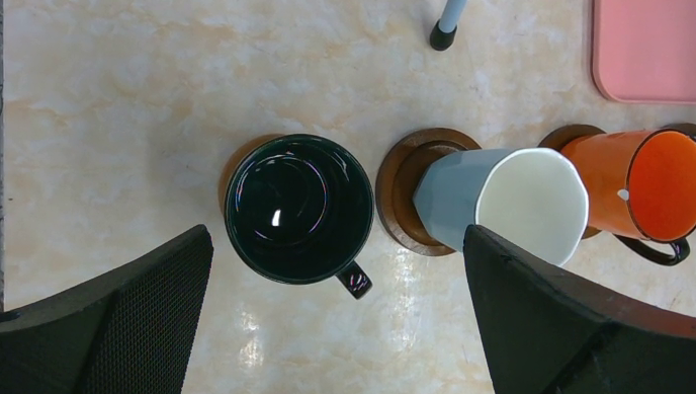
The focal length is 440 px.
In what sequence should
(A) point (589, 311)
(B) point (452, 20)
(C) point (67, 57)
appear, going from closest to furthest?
(A) point (589, 311)
(C) point (67, 57)
(B) point (452, 20)

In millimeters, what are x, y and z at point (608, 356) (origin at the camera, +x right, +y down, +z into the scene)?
(42, 26, 73)

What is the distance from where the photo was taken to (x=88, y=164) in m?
0.300

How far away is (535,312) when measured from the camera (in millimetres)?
97

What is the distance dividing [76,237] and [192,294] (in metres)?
0.227

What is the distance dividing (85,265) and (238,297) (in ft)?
0.364

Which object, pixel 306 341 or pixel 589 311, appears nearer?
pixel 589 311

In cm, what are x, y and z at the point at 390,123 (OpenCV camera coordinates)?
(3.6, -6.2, 36.5)

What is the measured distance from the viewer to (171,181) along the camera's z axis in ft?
1.042

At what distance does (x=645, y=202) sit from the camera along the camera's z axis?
14.74 inches

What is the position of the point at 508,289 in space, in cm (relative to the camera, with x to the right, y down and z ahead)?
(4.0, 2.3, 11.2)

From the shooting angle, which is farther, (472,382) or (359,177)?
(472,382)

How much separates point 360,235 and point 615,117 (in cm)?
32.3

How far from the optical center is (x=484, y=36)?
383mm

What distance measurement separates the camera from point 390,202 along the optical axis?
360mm

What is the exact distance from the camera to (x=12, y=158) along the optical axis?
286 millimetres

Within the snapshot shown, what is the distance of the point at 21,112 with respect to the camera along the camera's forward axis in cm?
28.5

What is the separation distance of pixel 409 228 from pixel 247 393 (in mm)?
185

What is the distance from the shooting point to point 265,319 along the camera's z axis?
13.75 inches

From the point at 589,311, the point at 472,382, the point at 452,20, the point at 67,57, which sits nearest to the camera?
the point at 589,311

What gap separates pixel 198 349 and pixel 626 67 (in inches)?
18.51

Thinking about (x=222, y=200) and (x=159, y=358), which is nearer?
(x=159, y=358)

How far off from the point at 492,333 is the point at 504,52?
1.086ft
